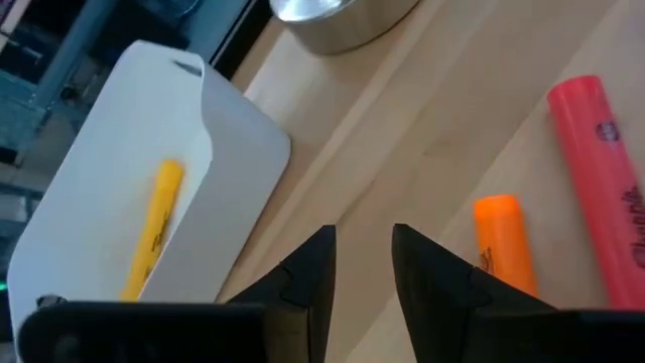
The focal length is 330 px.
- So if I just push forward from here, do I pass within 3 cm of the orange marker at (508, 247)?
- No.
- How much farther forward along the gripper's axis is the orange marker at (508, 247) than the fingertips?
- 1.4 cm.
